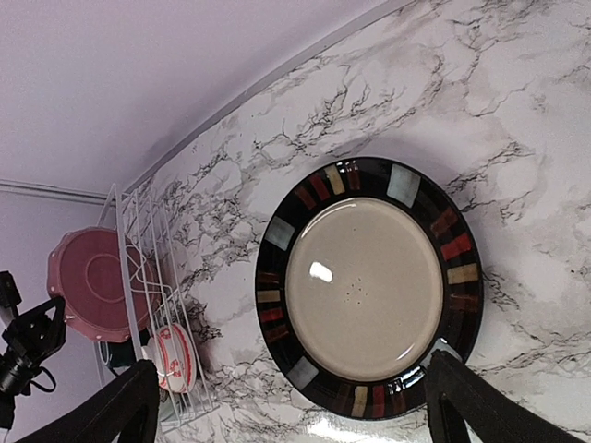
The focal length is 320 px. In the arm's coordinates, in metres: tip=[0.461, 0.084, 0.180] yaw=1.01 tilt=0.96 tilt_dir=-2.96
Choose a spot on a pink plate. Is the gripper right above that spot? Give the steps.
Pink plate: pixel (85, 265)
Spot straight below the gripper: (440, 318)
Error right in the image ≈ -0.431 m
Error up in the image ≈ 0.041 m
Image right, in the arm's axes = (cos(yaw), sin(yaw)) = (cos(1.01), sin(1.01)) = (0.532, 0.847)
Image up, in the arm's axes = (-sin(yaw), cos(yaw)) = (-0.847, 0.532)
Move = error right × image right + error up × image up = -0.431 × (0.532, 0.847) + 0.041 × (-0.847, 0.532) = (-0.264, -0.343) m
New position = tip + move = (0.461, 0.084) + (-0.264, -0.343) = (0.197, -0.259) m
Length of the move = √((-0.264)² + (-0.343)²) = 0.433 m
Lined up (within 0.02 m)? 0.433 ≥ 0.02, so no
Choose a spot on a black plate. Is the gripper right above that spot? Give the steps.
Black plate: pixel (364, 175)
Spot straight below the gripper: (440, 318)
Error right in the image ≈ -0.056 m
Error up in the image ≈ 0.116 m
Image right, in the arm's axes = (cos(yaw), sin(yaw)) = (cos(1.01), sin(1.01)) = (0.532, 0.847)
Image up, in the arm's axes = (-sin(yaw), cos(yaw)) = (-0.847, 0.532)
Move = error right × image right + error up × image up = -0.056 × (0.532, 0.847) + 0.116 × (-0.847, 0.532) = (-0.128, 0.014) m
New position = tip + move = (0.461, 0.084) + (-0.128, 0.014) = (0.333, 0.098) m
Length of the move = √((-0.128)² + 0.014²) = 0.129 m
Lined up (within 0.02 m)? 0.129 ≥ 0.02, so no
